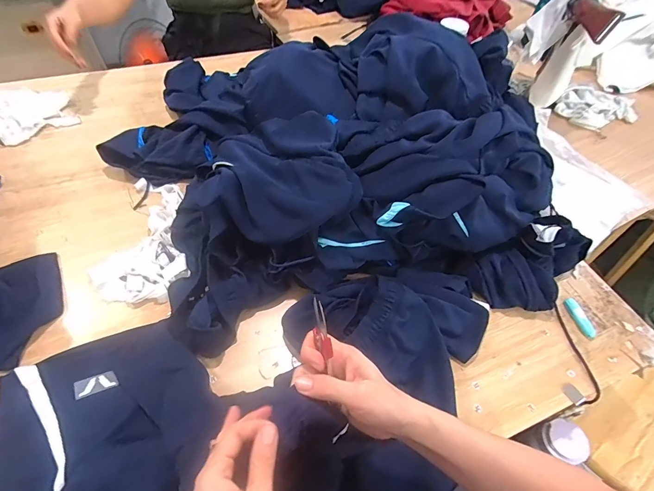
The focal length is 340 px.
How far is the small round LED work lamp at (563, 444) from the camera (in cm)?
54.3
